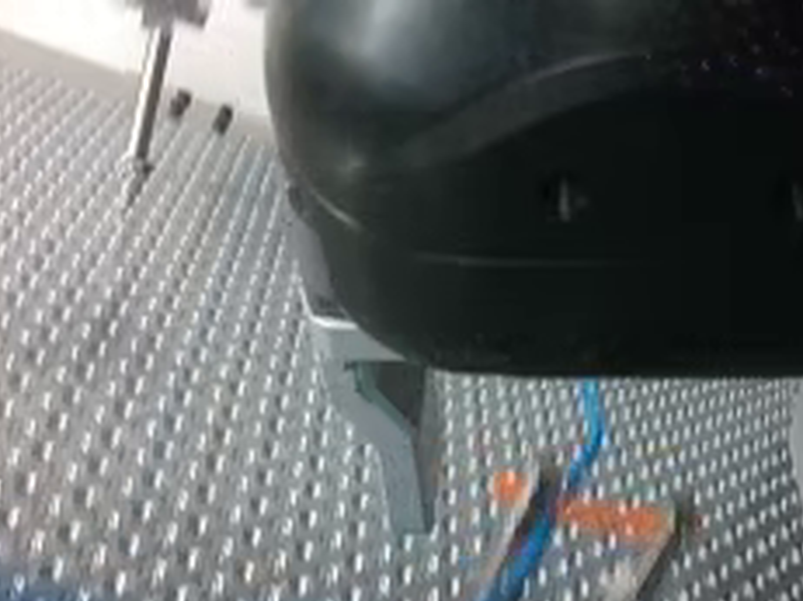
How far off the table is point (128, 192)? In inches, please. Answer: around 0.0in
